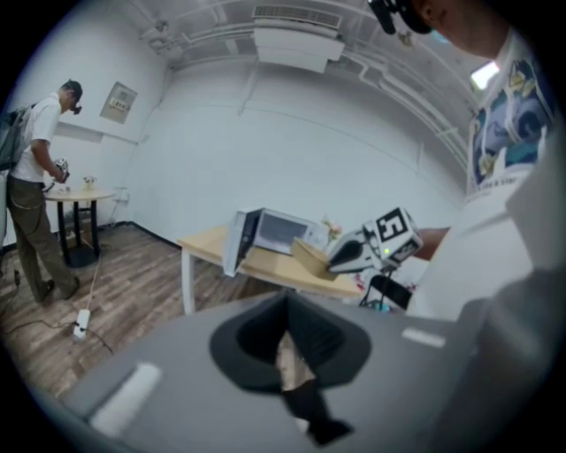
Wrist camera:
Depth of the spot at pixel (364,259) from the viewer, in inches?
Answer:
9
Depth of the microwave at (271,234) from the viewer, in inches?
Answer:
33
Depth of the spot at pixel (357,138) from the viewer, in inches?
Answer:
54
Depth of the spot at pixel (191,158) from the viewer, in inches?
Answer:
56
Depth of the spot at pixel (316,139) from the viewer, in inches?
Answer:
55
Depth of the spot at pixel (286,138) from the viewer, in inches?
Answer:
55
